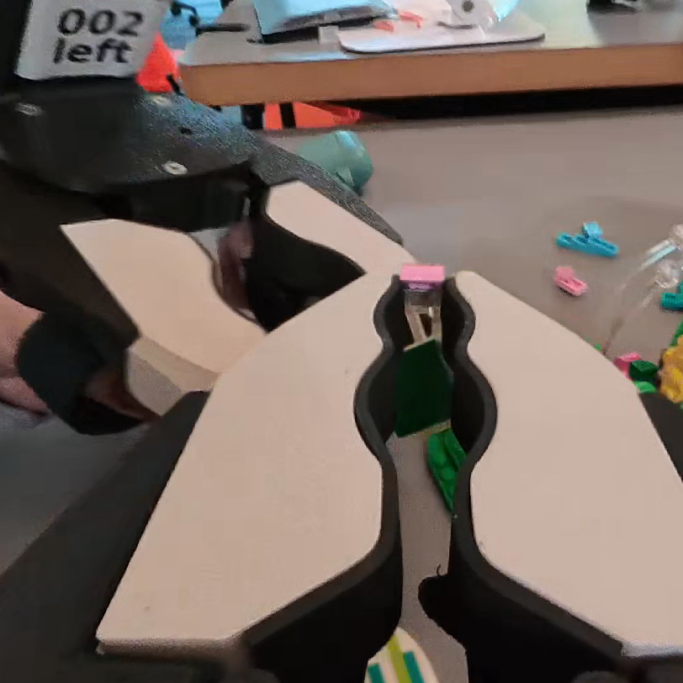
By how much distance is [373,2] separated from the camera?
591mm

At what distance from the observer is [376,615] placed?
73 millimetres

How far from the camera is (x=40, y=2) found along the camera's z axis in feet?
0.588

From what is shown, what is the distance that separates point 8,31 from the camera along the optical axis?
0.186 meters
